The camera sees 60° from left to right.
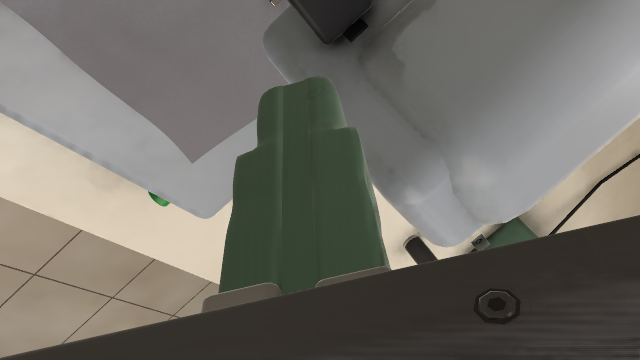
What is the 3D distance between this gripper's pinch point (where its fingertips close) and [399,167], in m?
0.06

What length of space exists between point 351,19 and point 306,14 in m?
0.02

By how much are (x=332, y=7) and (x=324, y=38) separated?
14 millimetres

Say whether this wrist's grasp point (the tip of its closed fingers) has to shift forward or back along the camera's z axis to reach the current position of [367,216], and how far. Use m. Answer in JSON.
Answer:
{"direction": "back", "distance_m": 0.056}

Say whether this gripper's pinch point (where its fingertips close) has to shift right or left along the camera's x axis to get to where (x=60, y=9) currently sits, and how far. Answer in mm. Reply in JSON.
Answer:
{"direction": "left", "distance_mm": 139}

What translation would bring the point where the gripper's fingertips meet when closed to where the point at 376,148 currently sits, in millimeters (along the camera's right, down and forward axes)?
(25, 6, 57)

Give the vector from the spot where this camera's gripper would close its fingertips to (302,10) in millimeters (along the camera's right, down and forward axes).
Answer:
(-3, -49, 69)

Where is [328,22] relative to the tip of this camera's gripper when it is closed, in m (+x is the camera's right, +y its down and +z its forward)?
(0.008, -0.047, 0.078)

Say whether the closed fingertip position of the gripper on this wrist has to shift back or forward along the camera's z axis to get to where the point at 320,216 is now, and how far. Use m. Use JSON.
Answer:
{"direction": "back", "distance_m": 0.054}

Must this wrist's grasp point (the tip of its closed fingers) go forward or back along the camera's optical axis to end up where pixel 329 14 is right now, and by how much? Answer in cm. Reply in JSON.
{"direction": "forward", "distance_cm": 7.6}

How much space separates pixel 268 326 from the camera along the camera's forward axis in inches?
2.56

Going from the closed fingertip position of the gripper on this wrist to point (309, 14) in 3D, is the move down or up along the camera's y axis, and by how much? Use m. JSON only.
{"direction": "up", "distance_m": 0.048}

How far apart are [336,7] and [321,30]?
0.01m

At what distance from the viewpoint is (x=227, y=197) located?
47.3 cm

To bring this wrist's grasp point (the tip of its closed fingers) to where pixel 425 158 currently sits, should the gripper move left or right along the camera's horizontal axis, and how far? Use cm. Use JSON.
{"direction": "right", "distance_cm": 4.2}

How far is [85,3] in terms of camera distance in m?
0.31

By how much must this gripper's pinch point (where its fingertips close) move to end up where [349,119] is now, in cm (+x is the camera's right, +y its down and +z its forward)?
(1.6, -0.6, 6.9)

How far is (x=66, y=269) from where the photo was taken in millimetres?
1652

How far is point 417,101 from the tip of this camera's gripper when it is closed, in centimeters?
6.6

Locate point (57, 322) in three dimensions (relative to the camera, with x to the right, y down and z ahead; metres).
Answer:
(-0.842, 0.457, 1.784)
